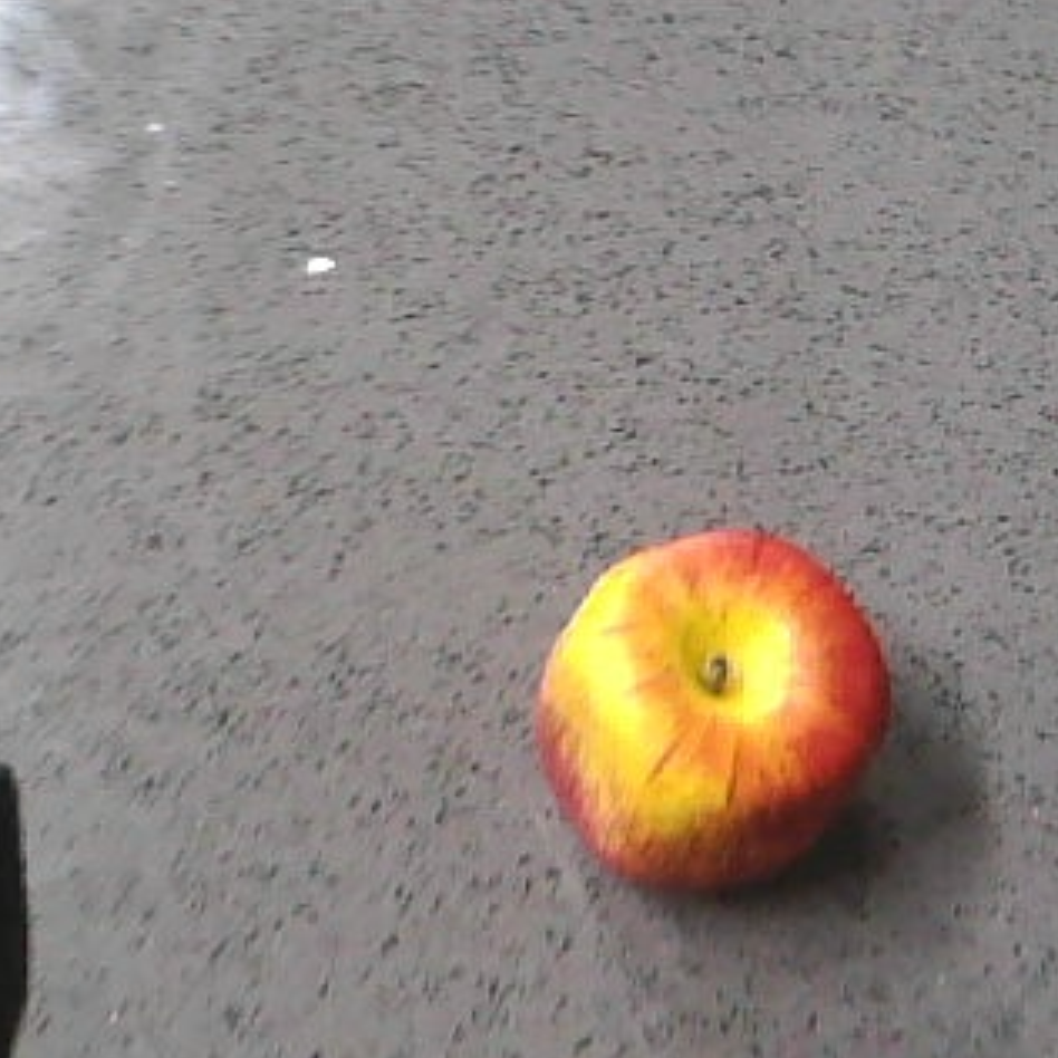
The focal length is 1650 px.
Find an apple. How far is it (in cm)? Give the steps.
Pixel: (718, 688)
Endpoints: (606, 864), (810, 558)
Apparent size = √((810 - 606)² + (864 - 558)²) = 368 px
Real size ≈ 7.5 cm
Depth = focal length · real size / apparent size = 1650 · 7.5 / 368 = 33.6 cm
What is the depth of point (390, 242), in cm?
45.4
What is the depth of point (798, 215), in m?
0.47
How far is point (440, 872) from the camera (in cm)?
36.6
